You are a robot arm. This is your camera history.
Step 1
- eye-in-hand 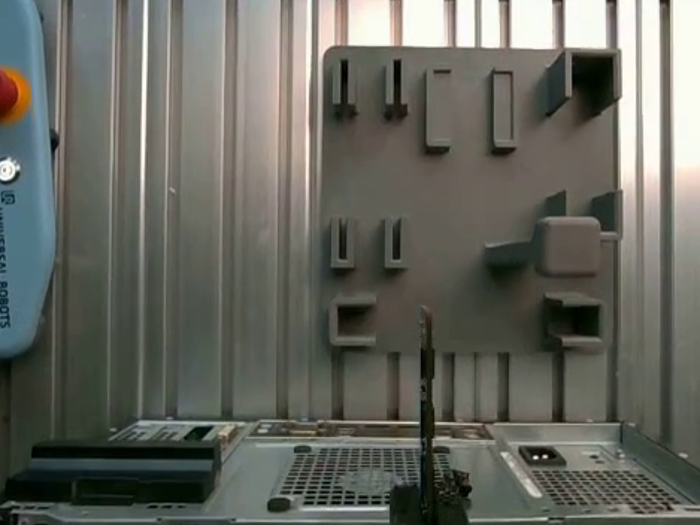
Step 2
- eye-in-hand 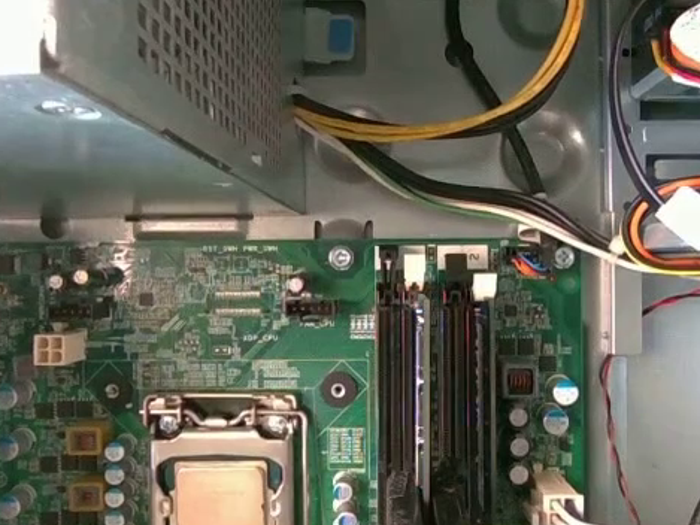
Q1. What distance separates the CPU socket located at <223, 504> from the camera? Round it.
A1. 19 cm

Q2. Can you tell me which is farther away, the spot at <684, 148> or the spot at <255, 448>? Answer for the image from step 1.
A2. the spot at <684, 148>

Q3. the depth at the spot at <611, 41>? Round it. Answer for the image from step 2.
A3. 19 cm

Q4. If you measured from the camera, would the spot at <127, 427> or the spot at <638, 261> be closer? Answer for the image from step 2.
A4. the spot at <638, 261>

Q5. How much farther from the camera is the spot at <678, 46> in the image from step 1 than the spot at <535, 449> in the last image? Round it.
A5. 24 cm

